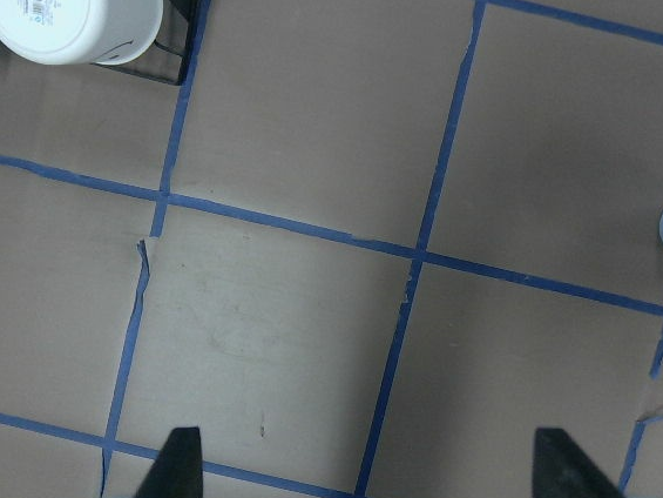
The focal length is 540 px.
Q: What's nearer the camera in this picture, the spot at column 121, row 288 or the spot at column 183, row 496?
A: The spot at column 183, row 496.
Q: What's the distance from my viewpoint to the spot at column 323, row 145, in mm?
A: 496 millimeters.
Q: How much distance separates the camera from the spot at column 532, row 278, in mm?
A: 507 millimeters.
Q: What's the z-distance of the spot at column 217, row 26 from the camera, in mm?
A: 487 millimeters.
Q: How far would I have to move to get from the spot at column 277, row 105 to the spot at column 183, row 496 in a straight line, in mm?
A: 412 millimeters.
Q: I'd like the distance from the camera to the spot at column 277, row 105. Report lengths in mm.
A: 493 millimeters.
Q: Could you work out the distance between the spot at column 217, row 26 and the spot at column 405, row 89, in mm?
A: 179 millimeters.
